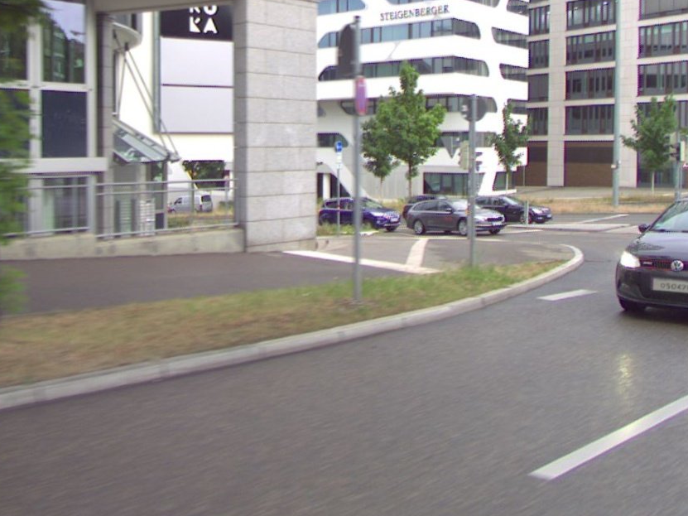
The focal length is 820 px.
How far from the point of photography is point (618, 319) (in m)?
9.85

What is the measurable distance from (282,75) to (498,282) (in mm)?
6740

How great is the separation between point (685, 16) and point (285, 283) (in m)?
77.1

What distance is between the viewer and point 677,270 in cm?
998

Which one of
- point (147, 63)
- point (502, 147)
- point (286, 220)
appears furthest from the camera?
point (502, 147)

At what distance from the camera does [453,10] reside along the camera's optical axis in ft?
227

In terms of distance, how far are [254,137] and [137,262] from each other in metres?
4.13

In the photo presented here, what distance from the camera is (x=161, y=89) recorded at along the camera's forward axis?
2679 centimetres

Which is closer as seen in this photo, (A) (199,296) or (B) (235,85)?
(A) (199,296)

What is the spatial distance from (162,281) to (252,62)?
602 cm

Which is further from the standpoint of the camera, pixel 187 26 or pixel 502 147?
pixel 502 147

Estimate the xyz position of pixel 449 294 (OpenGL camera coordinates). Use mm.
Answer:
(1218, -404, -10335)

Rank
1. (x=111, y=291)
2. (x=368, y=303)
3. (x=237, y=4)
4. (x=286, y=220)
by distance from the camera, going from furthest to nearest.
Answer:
(x=286, y=220) → (x=237, y=4) → (x=111, y=291) → (x=368, y=303)

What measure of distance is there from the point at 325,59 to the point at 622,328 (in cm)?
7008

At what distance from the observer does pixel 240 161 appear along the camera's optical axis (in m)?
15.9

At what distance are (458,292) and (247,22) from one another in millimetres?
7553

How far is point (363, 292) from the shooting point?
9927mm

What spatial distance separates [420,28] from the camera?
7096cm

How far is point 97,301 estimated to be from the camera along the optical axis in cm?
928

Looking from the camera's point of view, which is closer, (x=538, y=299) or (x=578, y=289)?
(x=538, y=299)

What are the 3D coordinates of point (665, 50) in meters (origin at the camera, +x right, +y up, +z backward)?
(28.91, 18.40, -79.92)

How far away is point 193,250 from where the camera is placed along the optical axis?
48.9 ft

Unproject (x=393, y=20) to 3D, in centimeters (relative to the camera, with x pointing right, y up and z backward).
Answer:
(426, 2000, -7220)
